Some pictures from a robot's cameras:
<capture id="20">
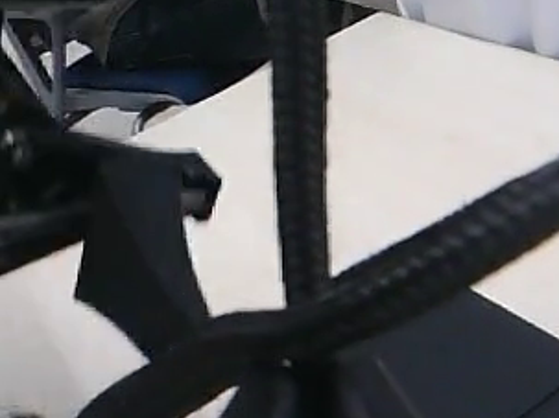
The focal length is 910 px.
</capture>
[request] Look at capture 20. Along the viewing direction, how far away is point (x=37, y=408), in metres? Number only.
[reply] 0.49
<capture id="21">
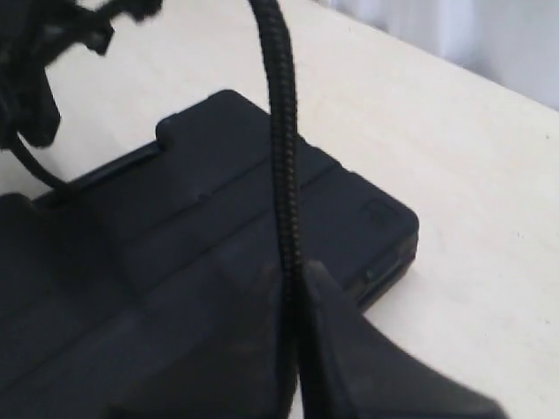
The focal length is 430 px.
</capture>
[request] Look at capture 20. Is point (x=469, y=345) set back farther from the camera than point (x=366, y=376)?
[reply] Yes.
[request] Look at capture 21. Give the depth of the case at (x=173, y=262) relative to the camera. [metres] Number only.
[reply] 0.26
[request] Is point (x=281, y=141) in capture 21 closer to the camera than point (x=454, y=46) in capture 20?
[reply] Yes.
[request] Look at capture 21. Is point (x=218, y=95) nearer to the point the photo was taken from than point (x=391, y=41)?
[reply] Yes.
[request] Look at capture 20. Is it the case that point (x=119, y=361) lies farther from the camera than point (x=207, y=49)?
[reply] No.
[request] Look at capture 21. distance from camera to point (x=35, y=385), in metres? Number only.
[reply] 0.22
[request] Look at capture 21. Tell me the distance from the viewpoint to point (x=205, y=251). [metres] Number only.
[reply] 0.27
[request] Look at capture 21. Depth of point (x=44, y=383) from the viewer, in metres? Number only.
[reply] 0.22
